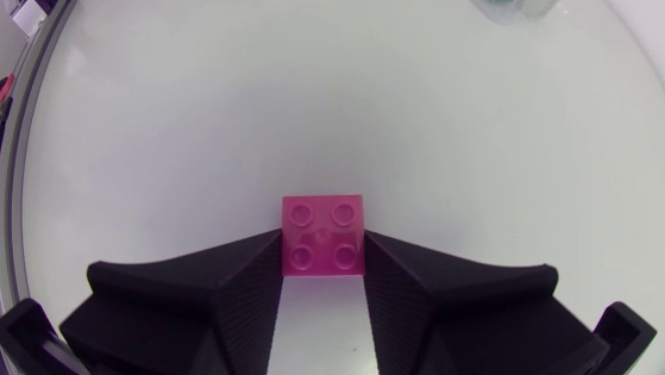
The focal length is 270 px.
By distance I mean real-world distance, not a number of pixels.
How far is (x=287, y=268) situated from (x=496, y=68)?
0.17m

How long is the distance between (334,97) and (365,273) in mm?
91

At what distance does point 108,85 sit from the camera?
0.494 feet

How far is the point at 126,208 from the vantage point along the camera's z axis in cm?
12.5

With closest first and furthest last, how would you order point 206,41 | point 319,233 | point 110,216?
point 319,233, point 110,216, point 206,41

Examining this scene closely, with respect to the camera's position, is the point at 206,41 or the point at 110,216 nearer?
the point at 110,216

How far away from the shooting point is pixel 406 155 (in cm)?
12.9

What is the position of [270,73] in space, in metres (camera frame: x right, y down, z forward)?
(-0.036, -0.066, 0.144)

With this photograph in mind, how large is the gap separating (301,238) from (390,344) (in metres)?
0.05

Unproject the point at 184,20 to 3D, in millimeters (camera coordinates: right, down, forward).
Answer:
(-118, -131, 162)

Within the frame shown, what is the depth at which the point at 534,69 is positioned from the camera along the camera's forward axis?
0.14 meters

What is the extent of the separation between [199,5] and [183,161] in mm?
143

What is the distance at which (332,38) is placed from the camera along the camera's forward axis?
14.9cm

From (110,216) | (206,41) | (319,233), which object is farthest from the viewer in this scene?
(206,41)

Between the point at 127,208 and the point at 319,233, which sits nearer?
the point at 319,233

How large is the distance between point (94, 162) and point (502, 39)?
1.014 feet

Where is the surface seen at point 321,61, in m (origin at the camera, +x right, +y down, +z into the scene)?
(-0.006, -0.073, 0.145)

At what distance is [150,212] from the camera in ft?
0.41

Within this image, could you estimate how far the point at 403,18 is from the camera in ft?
0.51

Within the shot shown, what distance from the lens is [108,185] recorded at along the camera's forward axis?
0.424 ft

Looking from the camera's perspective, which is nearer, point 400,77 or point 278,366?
point 278,366

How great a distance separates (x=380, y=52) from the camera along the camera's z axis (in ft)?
0.48
